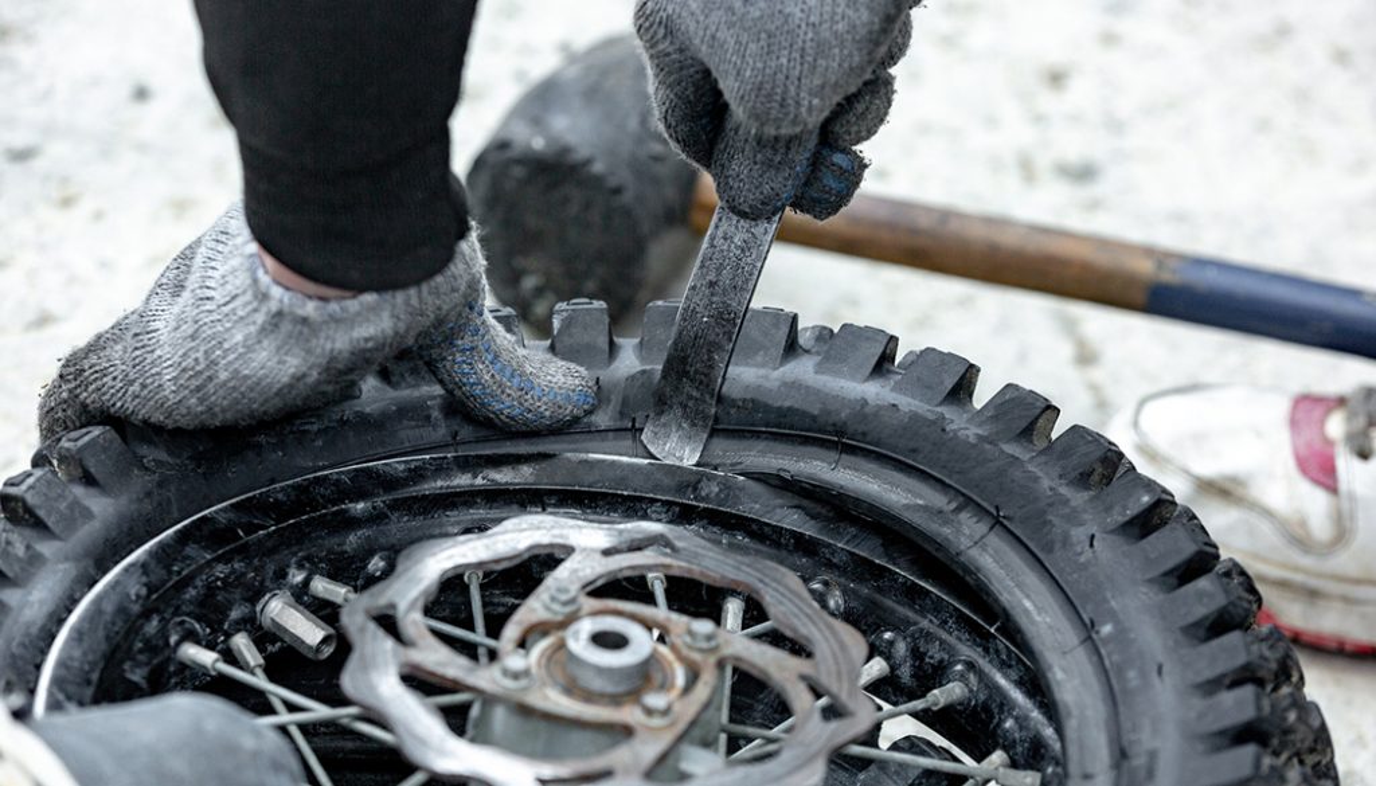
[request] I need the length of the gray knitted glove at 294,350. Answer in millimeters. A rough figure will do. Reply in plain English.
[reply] I make the gray knitted glove at 294,350 about 215mm.
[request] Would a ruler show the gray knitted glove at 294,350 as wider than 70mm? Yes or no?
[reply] yes
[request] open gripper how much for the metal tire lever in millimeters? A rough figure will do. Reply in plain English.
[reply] Close to 27mm.
